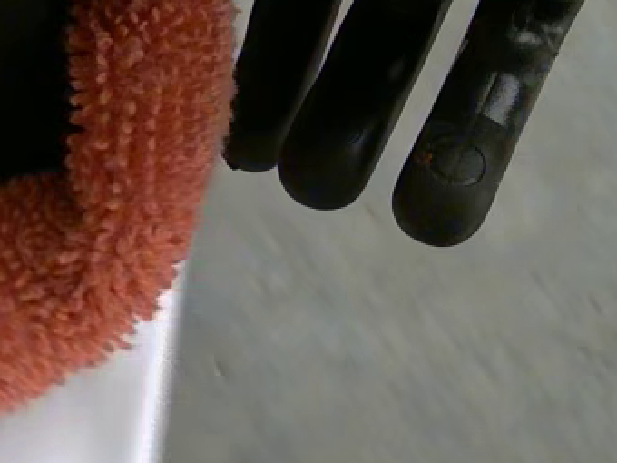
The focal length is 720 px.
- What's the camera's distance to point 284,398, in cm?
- Around 58.0 centimetres
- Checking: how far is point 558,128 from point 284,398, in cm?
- Around 28.8 centimetres
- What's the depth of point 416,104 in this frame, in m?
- Around 0.497 metres
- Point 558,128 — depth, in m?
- Around 0.514 metres
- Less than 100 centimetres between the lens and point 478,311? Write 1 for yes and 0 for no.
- 1
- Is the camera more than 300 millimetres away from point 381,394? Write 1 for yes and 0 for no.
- 1
